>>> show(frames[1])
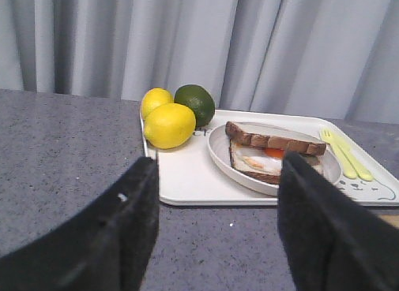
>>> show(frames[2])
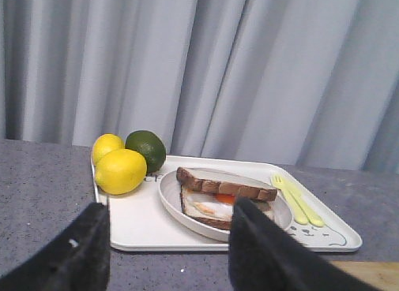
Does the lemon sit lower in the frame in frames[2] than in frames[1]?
yes
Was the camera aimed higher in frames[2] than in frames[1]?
yes
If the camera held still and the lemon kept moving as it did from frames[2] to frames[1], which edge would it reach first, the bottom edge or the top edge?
the top edge
